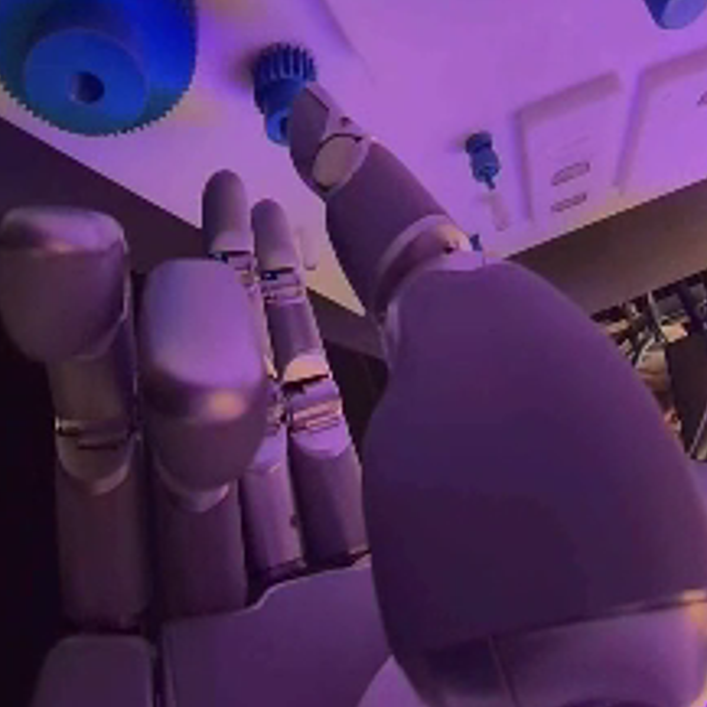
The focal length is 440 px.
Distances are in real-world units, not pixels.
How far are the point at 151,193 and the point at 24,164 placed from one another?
0.058m

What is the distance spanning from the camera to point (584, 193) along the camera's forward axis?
0.806ft

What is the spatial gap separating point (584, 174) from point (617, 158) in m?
0.026

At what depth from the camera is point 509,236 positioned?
304 mm

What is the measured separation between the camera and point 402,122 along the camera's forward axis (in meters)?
0.174

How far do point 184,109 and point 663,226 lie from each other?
425 millimetres

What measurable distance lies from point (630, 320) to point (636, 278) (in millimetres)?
1126

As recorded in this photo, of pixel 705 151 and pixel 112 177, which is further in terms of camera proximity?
pixel 705 151

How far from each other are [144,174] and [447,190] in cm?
15.5

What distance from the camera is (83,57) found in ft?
0.291

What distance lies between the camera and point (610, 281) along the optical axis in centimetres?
49.7

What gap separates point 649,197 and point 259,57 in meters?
0.302

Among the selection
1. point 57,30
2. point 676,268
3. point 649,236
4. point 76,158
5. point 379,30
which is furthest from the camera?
point 676,268

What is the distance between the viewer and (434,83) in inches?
6.11

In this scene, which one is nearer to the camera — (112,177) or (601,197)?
(112,177)

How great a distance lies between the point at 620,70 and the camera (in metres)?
0.156

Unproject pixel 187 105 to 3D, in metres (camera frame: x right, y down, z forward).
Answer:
(-0.061, -0.070, 0.142)

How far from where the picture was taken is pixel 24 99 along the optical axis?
100 millimetres

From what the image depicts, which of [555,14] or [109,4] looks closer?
[109,4]

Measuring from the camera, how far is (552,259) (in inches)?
14.53

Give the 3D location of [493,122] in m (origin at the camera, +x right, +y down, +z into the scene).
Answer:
(0.064, -0.085, 0.183)

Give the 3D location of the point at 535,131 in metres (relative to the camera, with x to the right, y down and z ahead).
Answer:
(0.084, -0.081, 0.180)

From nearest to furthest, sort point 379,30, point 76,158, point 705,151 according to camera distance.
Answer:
point 379,30 → point 76,158 → point 705,151
